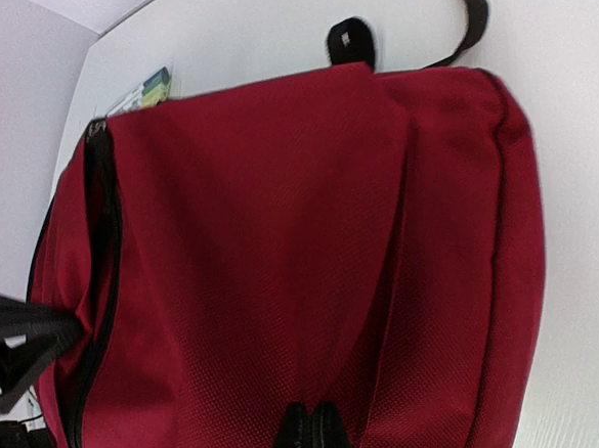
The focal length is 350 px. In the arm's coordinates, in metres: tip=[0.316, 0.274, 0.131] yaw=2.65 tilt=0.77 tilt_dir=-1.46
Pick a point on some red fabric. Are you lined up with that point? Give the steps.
Red fabric: pixel (332, 236)
Going straight down, the gripper lands at: (327, 413)
Gap right in the image ≈ -0.017 m
Gap up in the image ≈ 0.058 m
Image right, in the arm's axes = (cos(yaw), sin(yaw)) = (cos(2.65), sin(2.65)) = (-0.882, 0.472)
Image up, in the arm's axes = (-sin(yaw), cos(yaw)) = (-0.472, -0.882)
Move = gap right × image right + gap up × image up = -0.017 × (-0.882, 0.472) + 0.058 × (-0.472, -0.882) = (-0.012, -0.059) m
Goal = tip + move = (0.316, 0.274) + (-0.012, -0.059) = (0.304, 0.215) m
Distance to move = √((-0.012)² + (-0.059)²) = 0.060 m
Lined up (within 0.02 m)? 0.060 ≥ 0.02, so no
